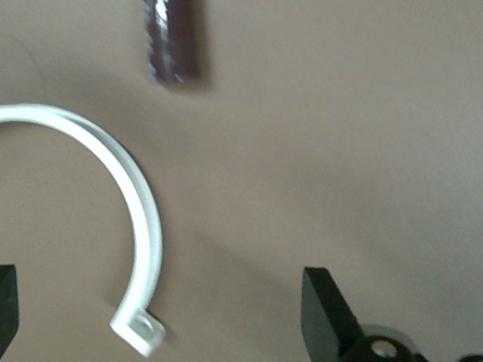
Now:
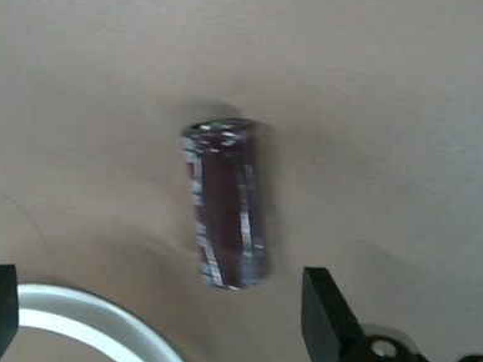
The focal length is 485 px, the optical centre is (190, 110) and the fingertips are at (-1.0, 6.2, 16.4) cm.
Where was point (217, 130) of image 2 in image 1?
out of view
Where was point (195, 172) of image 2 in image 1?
out of view
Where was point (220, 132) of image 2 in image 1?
out of view
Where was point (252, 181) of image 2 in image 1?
[185, 5]
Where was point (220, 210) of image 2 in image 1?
[161, 24]
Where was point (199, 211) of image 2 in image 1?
[147, 27]
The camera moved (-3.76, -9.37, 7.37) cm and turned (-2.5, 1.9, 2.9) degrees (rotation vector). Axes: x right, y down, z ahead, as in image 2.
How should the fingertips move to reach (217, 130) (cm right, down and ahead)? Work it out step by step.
Same point in image 1: out of view, so can't triangulate
Depth by eye ≈ 18.2 cm
Right of the camera = (x - centre x) × depth / focal length = (217 - 190) × 18.2 / 485 = 1.0 cm
Down from the camera = (y - centre y) × depth / focal length = (130 - 110) × 18.2 / 485 = 0.8 cm
From the fingertips = (right, down, depth) - fingertips = (1.0, 0.8, 18.2) - (-1.0, 6.2, 16.4) = (2.0, -5.4, 1.8) cm
Between the fingers? no
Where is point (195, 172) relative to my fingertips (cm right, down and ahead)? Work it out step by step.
Same point in image 1: out of view, so can't triangulate
Depth by eye ≈ 18.2 cm
Right of the camera = (x - centre x) × depth / focal length = (195 - 190) × 18.2 / 485 = 0.2 cm
Down from the camera = (y - centre y) × depth / focal length = (172 - 110) × 18.2 / 485 = 2.3 cm
From the fingertips = (right, down, depth) - fingertips = (0.2, 2.3, 18.2) - (-1.0, 6.2, 16.4) = (1.2, -3.9, 1.8) cm
Between the fingers? no
